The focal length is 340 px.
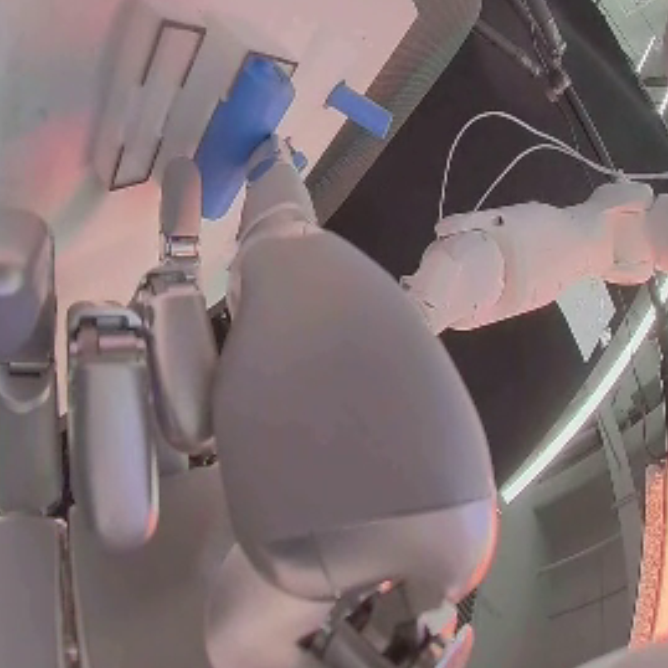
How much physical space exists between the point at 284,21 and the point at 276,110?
0.042m

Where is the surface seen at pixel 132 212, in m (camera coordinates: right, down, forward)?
(-0.091, -0.044, 0.129)

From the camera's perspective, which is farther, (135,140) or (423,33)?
(423,33)

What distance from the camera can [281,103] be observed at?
0.367 feet

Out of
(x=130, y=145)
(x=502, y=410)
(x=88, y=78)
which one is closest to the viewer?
(x=88, y=78)

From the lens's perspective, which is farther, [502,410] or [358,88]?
[502,410]

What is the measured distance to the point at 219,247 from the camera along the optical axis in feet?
0.871

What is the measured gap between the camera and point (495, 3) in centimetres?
55.8

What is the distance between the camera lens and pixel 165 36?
0.066 metres

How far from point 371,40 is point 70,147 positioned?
216 millimetres

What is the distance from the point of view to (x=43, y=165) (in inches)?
2.73

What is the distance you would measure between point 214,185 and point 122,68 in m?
0.058

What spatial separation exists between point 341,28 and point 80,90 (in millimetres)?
153

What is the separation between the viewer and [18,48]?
0.040 m

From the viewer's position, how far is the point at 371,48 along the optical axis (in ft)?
0.719

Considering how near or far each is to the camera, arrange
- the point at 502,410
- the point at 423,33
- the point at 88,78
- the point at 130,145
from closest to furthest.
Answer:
the point at 88,78
the point at 130,145
the point at 423,33
the point at 502,410

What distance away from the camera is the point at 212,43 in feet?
0.267

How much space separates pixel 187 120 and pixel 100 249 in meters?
0.071

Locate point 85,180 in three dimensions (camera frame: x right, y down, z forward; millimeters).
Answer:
(-86, -42, 90)

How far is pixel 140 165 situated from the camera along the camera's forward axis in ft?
0.318

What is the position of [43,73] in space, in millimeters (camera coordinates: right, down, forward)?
(-71, -52, 50)

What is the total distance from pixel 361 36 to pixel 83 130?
7.34 inches
